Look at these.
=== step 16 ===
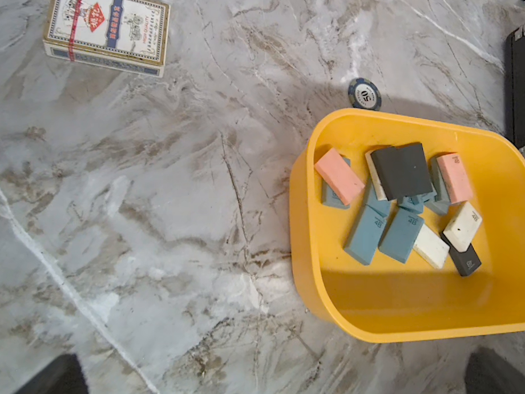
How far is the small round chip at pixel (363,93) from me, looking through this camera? I'd say 39.4 centimeters.
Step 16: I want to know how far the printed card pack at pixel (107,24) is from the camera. It's roughly 29.9 centimeters from the lens.
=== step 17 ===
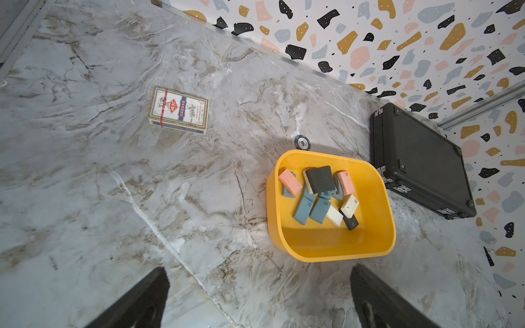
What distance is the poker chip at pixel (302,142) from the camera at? Its depth is about 40.5 centimeters.
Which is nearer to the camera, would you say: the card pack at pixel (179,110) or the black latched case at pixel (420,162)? The card pack is closer.
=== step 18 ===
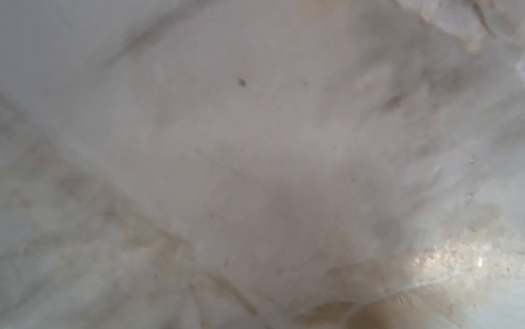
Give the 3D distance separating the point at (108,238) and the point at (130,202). About 1.2 centimeters.
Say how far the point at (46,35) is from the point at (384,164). Just about 8.4 centimeters.
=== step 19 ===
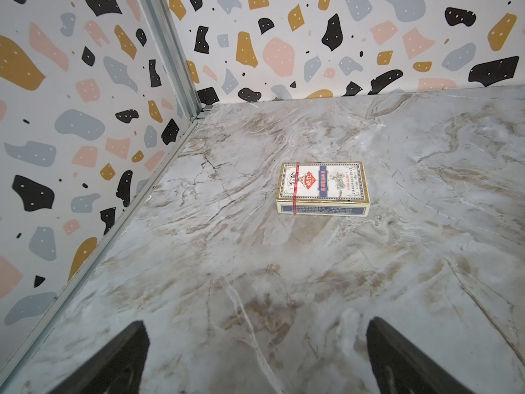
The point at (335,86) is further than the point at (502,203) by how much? Close to 21.5 centimeters.
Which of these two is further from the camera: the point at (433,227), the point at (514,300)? The point at (433,227), by depth.
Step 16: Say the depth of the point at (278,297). The camera is 31.9 centimeters from the point at (278,297).
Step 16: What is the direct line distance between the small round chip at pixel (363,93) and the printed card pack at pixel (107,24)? I'd say 25.0 centimeters.
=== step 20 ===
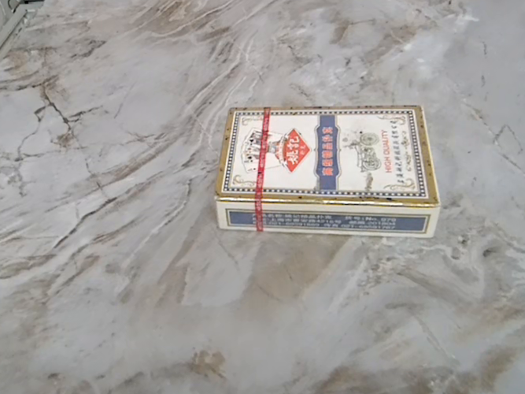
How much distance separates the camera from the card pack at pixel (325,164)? 23.4 centimeters, roughly.
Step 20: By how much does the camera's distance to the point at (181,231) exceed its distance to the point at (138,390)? 4.9 centimeters.
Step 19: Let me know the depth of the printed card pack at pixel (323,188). Somewhere near 22.6 centimeters.
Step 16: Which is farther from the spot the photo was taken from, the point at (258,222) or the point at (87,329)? It's the point at (258,222).
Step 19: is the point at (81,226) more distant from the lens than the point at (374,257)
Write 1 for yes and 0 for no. 1
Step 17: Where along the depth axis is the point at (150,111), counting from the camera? Roughly 28.7 centimeters from the viewpoint.
